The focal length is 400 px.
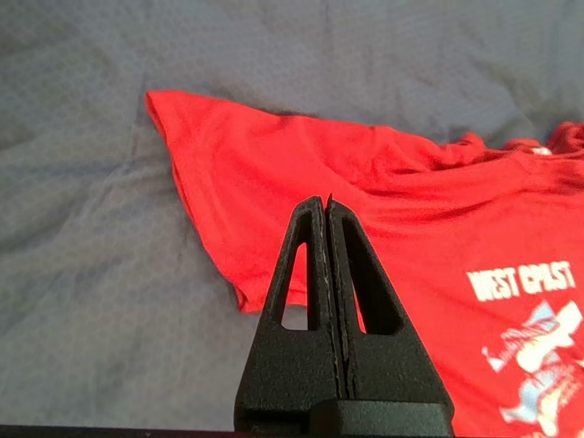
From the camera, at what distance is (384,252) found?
0.301m

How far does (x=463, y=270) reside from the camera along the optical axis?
333 mm

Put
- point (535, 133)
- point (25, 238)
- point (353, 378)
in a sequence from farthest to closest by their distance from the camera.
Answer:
point (535, 133) → point (25, 238) → point (353, 378)

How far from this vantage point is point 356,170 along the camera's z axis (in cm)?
28.9

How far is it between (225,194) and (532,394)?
32.1 cm

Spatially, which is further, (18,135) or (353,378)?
(18,135)

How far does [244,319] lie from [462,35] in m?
0.323

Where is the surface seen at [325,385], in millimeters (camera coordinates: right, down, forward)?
(6, 31, 72)

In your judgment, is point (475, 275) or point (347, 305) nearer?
point (347, 305)

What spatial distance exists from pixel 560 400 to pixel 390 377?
0.389m

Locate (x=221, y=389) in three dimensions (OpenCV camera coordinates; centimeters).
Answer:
(-4.5, 10.7, 24.5)

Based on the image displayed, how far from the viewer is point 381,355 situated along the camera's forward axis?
7.8cm

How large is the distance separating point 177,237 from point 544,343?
1.106ft

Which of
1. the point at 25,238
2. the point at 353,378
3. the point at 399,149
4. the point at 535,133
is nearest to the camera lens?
the point at 353,378

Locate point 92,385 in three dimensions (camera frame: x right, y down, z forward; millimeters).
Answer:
(-112, 93, 218)

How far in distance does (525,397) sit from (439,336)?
0.359 feet

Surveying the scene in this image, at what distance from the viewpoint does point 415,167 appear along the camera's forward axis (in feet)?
0.999

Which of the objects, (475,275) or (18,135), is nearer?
(18,135)

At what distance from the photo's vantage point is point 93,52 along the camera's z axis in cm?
24.0

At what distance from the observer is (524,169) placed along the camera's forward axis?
35.3 cm

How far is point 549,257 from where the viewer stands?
379 millimetres

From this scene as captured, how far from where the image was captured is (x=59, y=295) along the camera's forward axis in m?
0.219

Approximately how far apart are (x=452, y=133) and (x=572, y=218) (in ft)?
0.552
